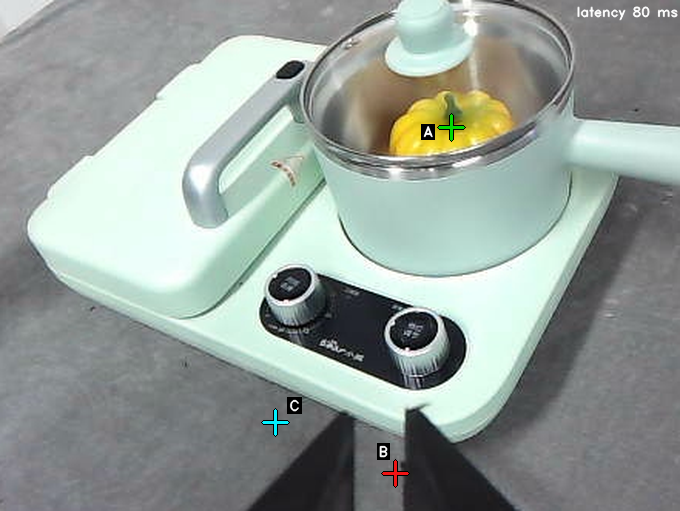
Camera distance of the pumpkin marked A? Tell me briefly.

Close to 42.8 centimeters.

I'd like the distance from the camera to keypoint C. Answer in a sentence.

I'd estimate 44.2 centimeters.

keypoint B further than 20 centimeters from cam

yes

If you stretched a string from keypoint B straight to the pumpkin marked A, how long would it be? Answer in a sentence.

They're about 21.0 centimeters apart.

